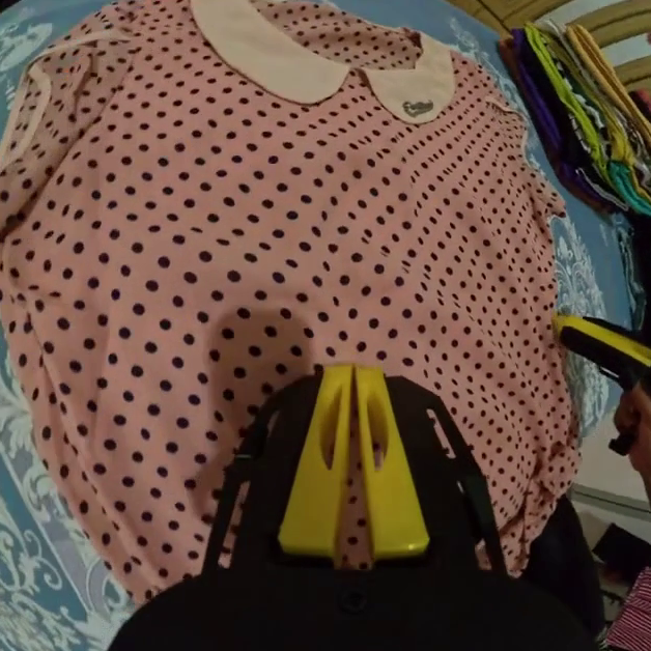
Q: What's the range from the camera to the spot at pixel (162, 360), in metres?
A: 0.172 m
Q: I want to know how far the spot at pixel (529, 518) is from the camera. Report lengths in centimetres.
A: 25.7 cm
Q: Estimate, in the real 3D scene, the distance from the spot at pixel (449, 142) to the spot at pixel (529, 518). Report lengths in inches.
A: 19.5 in
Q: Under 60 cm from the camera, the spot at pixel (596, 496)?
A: No
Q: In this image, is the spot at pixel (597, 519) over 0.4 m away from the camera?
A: Yes
